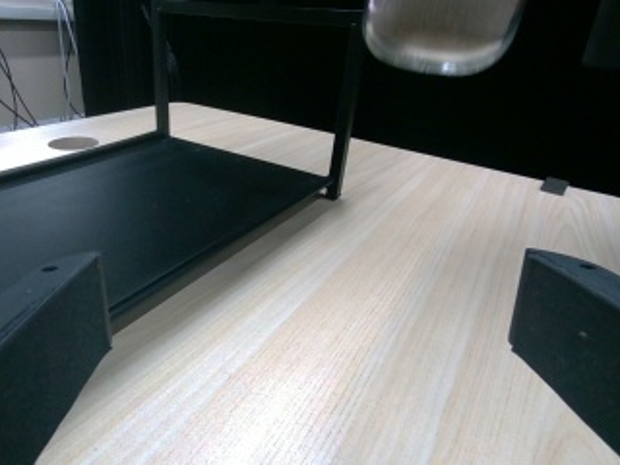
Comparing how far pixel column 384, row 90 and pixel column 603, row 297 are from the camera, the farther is pixel column 384, row 90.
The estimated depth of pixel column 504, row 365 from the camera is 21.3 centimeters.
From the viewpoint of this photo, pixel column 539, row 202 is 42.3 centimeters away.
